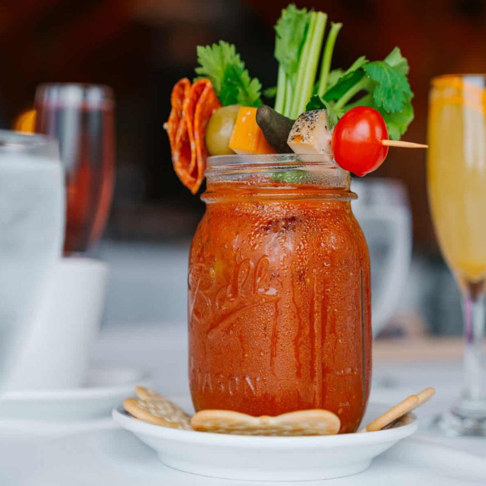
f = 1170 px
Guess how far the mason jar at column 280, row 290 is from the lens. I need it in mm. 539 millimetres
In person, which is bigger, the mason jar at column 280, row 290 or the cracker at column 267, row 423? The mason jar
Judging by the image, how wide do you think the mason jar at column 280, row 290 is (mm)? 84 millimetres
